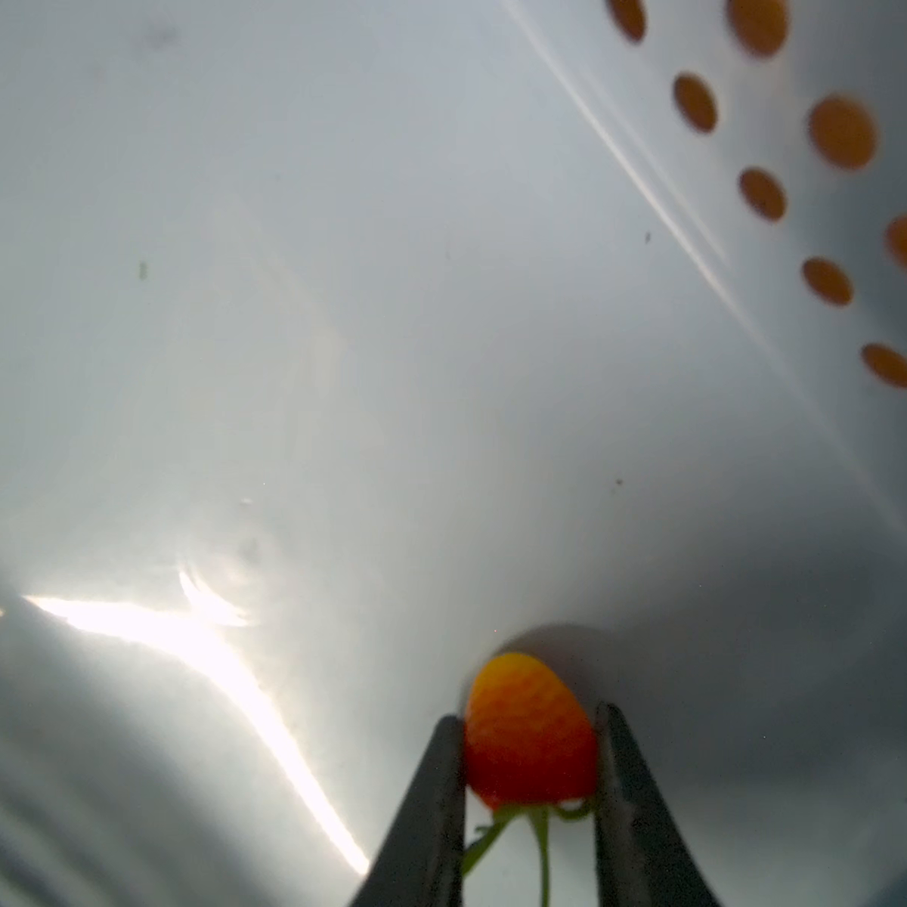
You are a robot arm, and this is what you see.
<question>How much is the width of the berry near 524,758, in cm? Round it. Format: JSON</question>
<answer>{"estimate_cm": 2}</answer>
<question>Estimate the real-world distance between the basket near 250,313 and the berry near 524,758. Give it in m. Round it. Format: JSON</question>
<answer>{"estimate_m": 0.08}</answer>
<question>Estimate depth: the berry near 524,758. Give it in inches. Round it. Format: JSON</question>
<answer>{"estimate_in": 3}</answer>
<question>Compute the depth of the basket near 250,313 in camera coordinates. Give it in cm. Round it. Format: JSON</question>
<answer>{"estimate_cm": 9}</answer>
